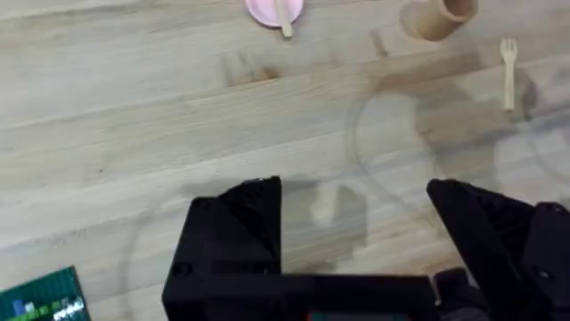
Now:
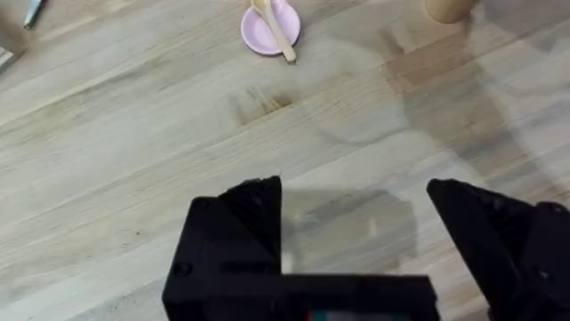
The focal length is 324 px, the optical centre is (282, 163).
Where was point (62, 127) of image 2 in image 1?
[36, 45]
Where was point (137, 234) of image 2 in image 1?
[100, 171]
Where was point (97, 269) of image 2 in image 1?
[50, 199]
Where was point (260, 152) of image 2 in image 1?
[240, 116]
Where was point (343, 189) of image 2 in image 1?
[310, 167]
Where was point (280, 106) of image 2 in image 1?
[267, 77]
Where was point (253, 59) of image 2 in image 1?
[251, 26]
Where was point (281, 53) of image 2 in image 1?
[279, 28]
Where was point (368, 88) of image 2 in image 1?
[350, 80]
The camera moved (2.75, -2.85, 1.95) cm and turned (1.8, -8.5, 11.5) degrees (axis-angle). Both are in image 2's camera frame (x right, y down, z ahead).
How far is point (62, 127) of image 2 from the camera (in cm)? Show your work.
Match in image 1: (36, 45)
Lens distortion: small
Corrected for the turn = (36, 45) rotated by (-1.8, 8.5, -11.5) degrees = (91, 108)
Parallax in x = 91 - 62 = 29 px
Pixels from centre = 91 - 282 = -191 px
Depth = (focal length × move right - pixels from centre × move ahead) / parallax = (324 × 2.75 - (-191) × 1.95) / 29 = (891 - (-372.45)) / 29 = 1263.45 / 29 = 43.6 cm
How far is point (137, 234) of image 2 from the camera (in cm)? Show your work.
Match in image 1: (100, 171)
Lens distortion: small
Corrected for the turn = (100, 171) rotated by (-1.8, 8.5, -11.5) degrees = (164, 210)
Parallax in x = 164 - 137 = 27 px
Pixels from centre = 164 - 282 = -118 px
Depth = (focal length × move right - pixels from centre × move ahead) / parallax = (324 × 2.75 - (-118) × 1.95) / 27 = (891 - (-230.1)) / 27 = 1121.1 / 27 = 41.5 cm
